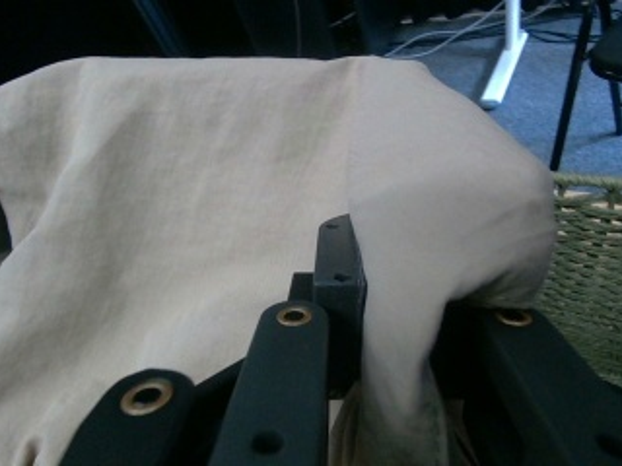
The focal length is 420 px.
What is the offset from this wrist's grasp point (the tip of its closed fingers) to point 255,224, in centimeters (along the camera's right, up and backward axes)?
(-3.5, 1.0, -4.0)

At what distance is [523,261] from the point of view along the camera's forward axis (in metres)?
0.066

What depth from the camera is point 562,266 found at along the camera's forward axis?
23.3 centimetres

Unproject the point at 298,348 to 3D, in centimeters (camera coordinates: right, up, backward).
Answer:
(-0.2, -1.8, -6.4)

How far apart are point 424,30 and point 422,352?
2174 mm

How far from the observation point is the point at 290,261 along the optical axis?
0.150 m

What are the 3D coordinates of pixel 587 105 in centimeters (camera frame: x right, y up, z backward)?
(87.4, 40.2, -127.0)

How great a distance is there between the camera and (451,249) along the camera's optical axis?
6.6 centimetres

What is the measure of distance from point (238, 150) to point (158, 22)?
1466 mm

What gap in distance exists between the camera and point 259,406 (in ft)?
0.175

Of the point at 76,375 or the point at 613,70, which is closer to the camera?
the point at 76,375

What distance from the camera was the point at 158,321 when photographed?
0.472 ft

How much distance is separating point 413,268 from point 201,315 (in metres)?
0.087

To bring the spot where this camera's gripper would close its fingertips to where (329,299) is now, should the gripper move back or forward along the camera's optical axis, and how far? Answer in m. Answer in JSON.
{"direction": "back", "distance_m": 0.034}

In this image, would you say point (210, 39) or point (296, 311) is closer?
point (296, 311)

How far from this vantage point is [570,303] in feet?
0.825

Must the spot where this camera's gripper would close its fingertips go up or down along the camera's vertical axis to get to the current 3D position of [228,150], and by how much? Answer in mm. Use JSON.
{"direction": "up", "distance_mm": 35}

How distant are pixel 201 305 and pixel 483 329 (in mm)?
95

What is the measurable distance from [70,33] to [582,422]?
1551 mm

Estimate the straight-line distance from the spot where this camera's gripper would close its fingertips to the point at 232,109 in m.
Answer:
0.076

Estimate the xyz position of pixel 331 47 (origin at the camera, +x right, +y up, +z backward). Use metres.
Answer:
(0.077, 0.680, -1.542)

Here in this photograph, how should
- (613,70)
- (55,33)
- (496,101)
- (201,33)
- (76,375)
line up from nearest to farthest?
(76,375) < (613,70) < (55,33) < (496,101) < (201,33)

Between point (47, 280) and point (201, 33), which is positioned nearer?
point (47, 280)

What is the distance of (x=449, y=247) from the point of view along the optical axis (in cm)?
6.6

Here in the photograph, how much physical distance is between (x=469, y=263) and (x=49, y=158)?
16.7 cm

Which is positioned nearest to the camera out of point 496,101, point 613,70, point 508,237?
point 508,237

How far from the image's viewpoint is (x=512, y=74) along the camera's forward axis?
150.9 cm
